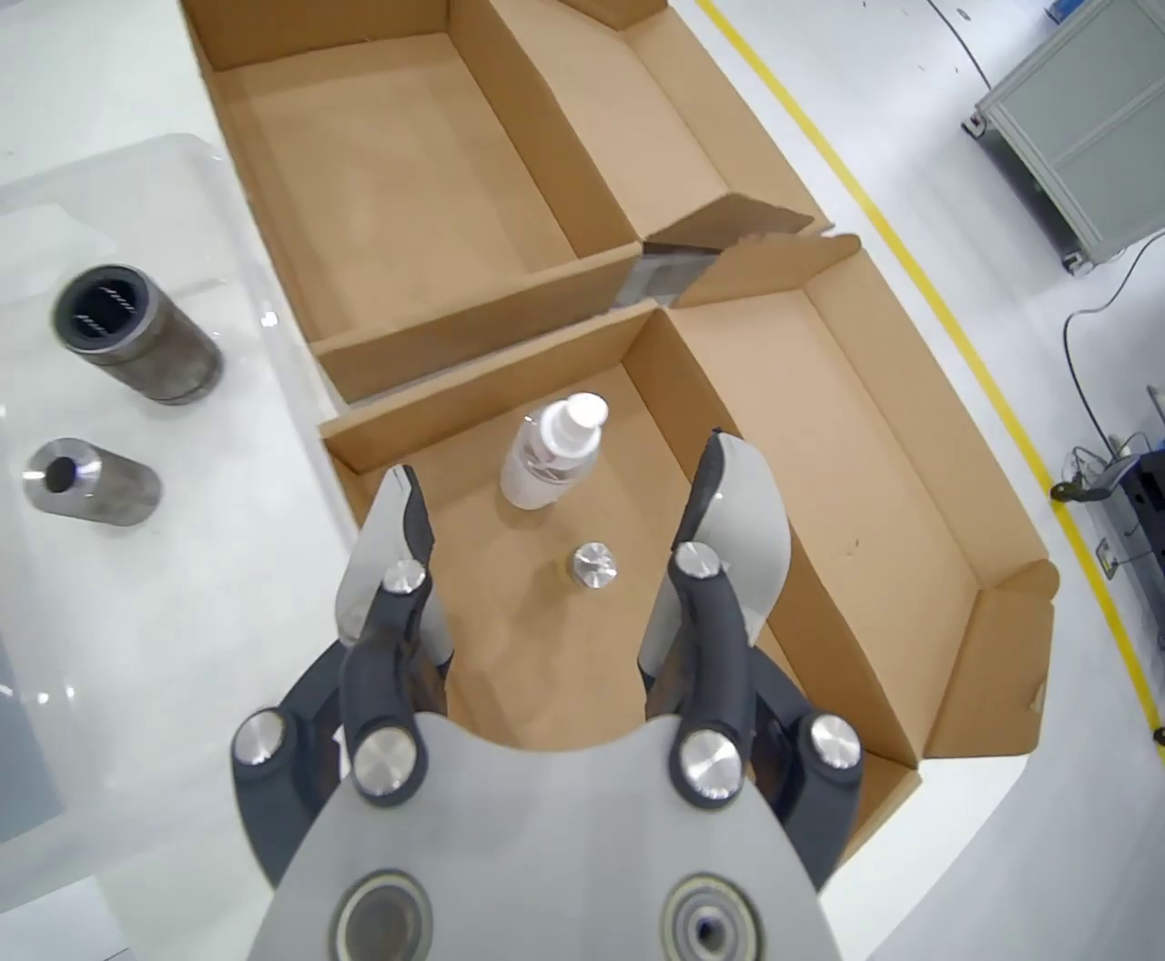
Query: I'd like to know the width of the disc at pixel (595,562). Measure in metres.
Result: Something like 0.027 metres.
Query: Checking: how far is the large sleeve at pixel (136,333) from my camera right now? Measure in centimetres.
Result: Roughly 19.9 centimetres.
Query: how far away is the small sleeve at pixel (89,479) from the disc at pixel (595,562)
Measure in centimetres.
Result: The distance is about 25.5 centimetres.
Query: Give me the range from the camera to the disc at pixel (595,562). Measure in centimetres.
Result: 24.0 centimetres.
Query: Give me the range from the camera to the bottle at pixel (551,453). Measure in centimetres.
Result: Somewhere near 18.5 centimetres.
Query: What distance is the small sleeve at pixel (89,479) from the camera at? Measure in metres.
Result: That's 0.197 metres.
